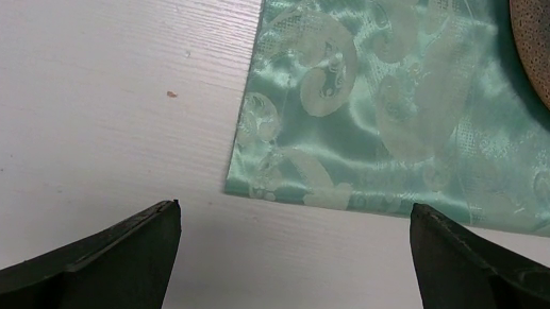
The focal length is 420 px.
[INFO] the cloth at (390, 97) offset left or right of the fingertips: 65 mm to the right
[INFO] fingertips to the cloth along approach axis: 153 mm
